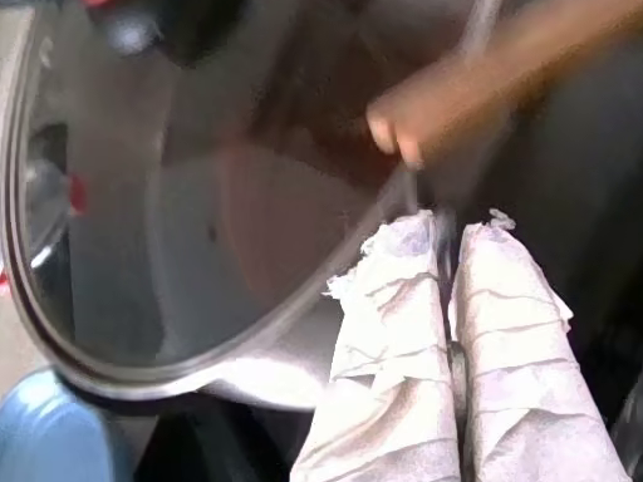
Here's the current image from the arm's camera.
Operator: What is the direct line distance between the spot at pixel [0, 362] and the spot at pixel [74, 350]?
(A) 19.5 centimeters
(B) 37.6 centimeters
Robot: B
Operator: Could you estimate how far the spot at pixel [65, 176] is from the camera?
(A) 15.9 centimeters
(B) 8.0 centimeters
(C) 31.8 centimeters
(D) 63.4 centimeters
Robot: C
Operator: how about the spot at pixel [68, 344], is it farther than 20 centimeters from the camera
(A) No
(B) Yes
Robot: B
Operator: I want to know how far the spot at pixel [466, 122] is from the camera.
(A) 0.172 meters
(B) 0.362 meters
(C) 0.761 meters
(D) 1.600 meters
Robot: A
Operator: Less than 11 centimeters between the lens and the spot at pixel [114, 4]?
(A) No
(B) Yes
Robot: A
